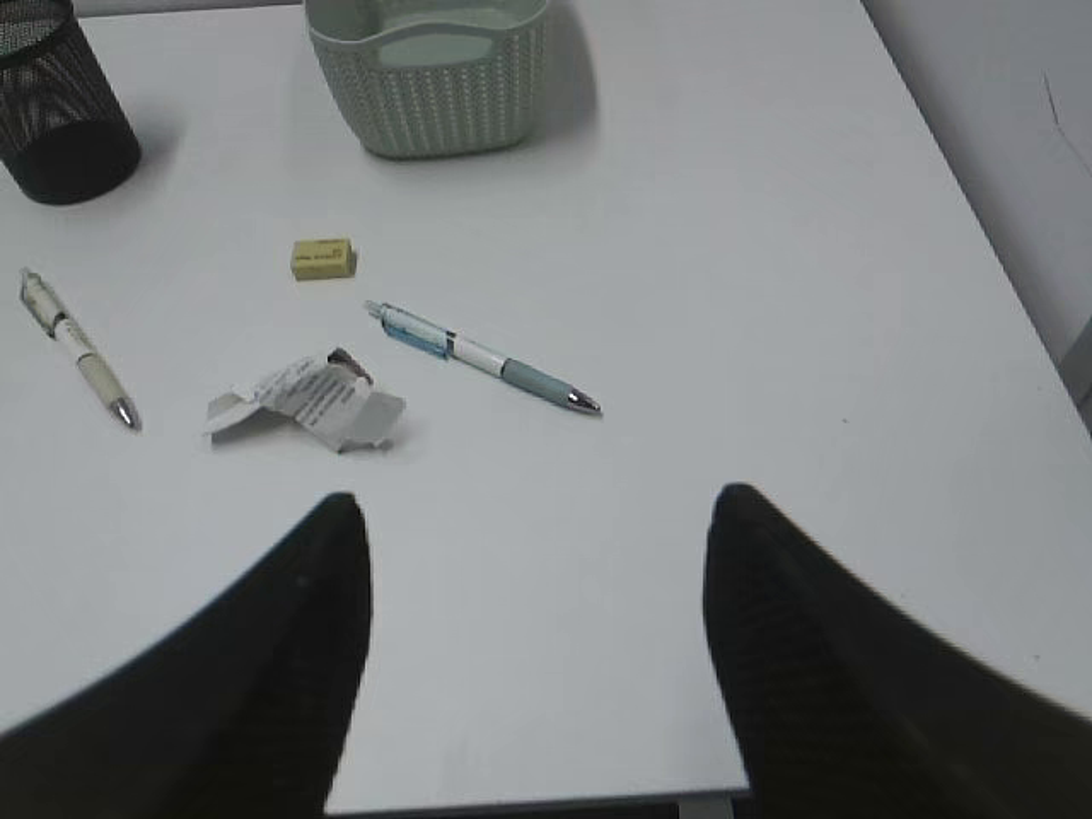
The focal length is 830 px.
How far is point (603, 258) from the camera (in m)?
0.488
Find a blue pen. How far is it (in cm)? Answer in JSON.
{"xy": [403, 325], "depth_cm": 45.4}
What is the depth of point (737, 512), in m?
0.108
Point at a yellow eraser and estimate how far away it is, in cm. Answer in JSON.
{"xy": [316, 256], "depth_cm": 48.3}
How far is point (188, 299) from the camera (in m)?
0.480
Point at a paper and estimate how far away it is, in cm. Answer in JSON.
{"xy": [328, 393], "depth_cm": 39.5}
